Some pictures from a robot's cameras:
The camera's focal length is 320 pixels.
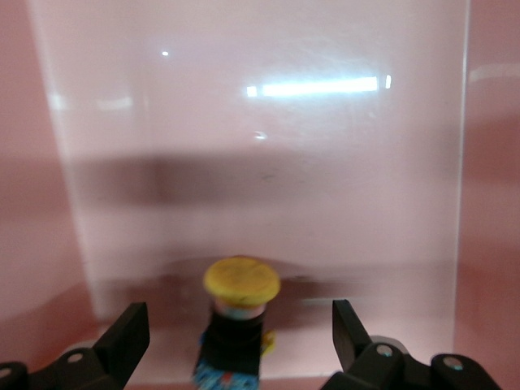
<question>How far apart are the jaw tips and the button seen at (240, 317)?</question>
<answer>I'd put it at 4 millimetres.</answer>
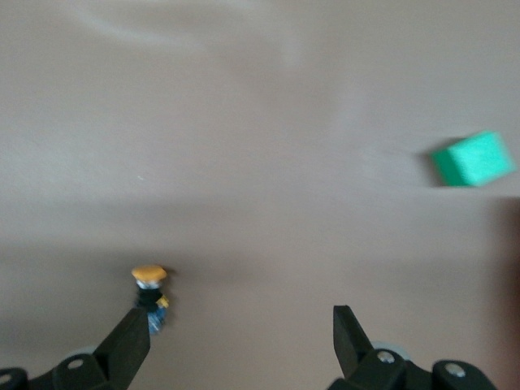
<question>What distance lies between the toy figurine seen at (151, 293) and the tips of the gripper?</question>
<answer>279 millimetres in a straight line.</answer>
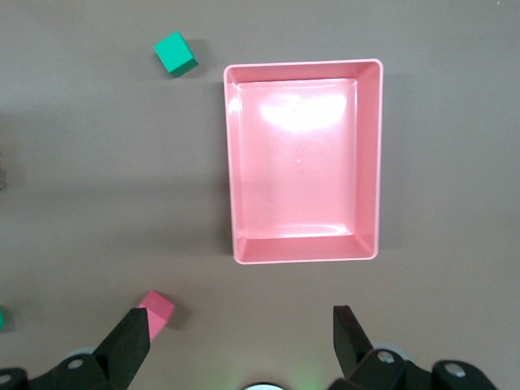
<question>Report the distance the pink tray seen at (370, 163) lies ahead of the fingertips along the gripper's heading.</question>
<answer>381 millimetres more.</answer>
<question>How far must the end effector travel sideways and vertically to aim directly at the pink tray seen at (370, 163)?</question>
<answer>199 millimetres to the right and 72 millimetres up to line up with the pink tray seen at (370, 163).</answer>
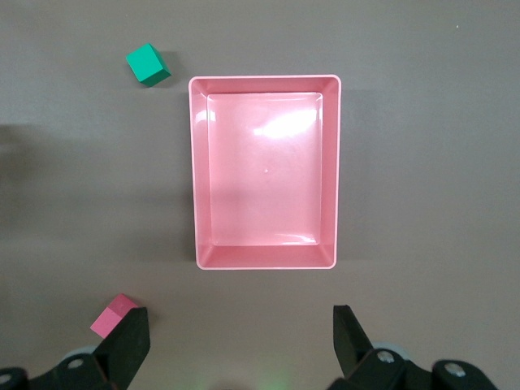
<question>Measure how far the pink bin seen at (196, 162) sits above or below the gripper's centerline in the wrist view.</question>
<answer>Jog 73 millimetres up.</answer>
